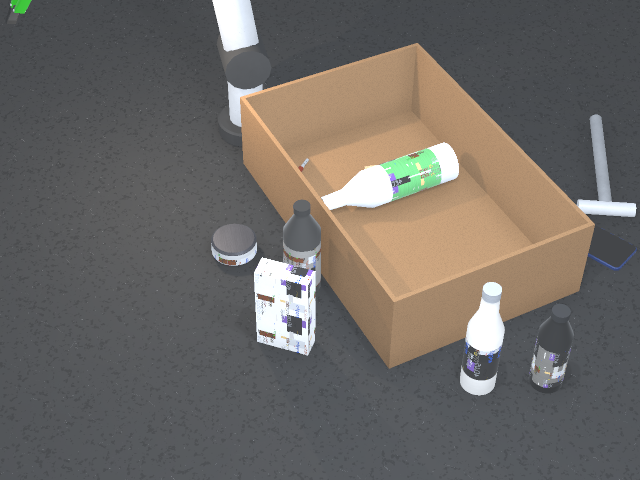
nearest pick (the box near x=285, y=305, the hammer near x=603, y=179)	the box
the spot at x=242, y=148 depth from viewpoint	240 cm
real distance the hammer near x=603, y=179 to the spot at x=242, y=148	73 cm
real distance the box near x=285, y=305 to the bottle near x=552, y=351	44 cm
